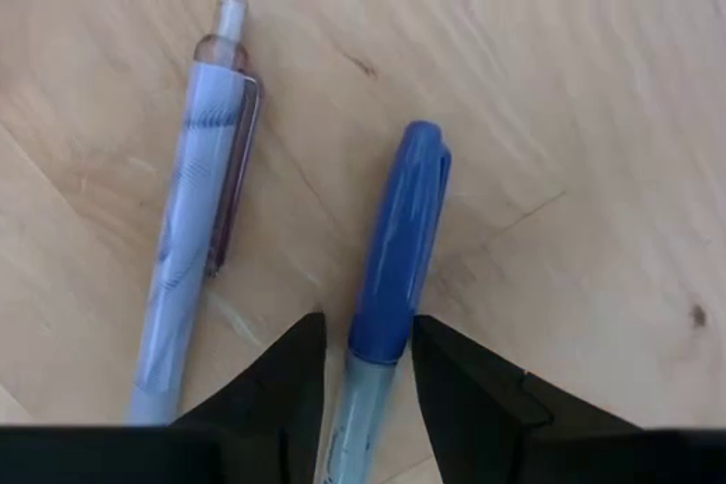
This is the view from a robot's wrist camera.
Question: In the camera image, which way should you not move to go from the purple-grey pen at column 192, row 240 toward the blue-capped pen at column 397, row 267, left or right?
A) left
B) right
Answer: A)

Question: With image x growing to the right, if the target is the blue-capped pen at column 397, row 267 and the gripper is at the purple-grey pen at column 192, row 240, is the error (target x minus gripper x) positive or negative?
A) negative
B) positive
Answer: B)

